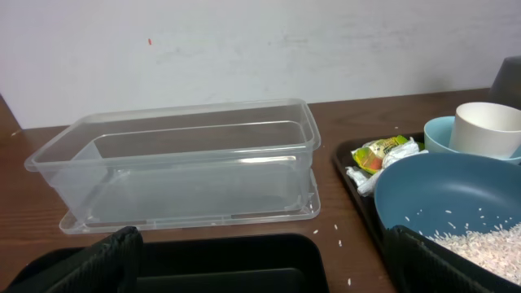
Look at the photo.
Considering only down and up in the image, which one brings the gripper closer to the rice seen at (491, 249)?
down

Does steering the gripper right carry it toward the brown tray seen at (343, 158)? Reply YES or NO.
YES

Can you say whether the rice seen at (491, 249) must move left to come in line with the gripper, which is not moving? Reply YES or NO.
YES

